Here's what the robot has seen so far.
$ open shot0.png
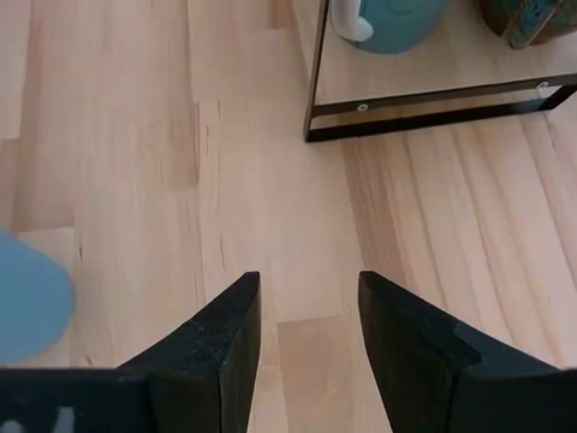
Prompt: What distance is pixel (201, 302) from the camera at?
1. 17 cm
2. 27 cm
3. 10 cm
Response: 2

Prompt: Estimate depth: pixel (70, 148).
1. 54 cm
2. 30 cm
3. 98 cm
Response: 2

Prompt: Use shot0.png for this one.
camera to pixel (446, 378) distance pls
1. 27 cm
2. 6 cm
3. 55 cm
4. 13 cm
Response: 2

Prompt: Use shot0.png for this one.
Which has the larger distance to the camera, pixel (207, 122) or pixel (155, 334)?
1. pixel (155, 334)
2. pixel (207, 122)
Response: 2

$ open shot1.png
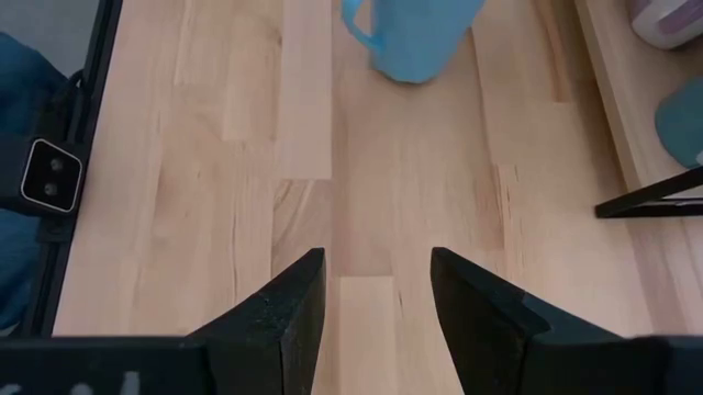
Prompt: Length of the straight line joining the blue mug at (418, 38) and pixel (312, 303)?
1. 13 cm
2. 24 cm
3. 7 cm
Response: 2

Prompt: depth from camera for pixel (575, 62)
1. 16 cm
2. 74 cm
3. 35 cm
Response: 3

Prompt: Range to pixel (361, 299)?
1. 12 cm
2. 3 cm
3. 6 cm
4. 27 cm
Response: 4

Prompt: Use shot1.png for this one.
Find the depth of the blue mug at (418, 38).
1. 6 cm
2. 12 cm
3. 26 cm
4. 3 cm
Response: 3

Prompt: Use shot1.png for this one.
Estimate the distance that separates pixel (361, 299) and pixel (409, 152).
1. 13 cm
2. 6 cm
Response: 1

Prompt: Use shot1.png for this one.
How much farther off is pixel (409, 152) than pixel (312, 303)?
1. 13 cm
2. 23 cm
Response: 2

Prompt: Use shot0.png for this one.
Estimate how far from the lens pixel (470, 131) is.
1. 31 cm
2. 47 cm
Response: 1

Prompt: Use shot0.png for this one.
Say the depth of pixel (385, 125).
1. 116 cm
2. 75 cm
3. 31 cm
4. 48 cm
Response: 3

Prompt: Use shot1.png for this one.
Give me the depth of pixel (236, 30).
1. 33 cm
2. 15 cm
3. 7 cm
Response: 1

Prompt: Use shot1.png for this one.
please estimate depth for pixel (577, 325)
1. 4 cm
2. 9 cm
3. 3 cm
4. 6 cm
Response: 4

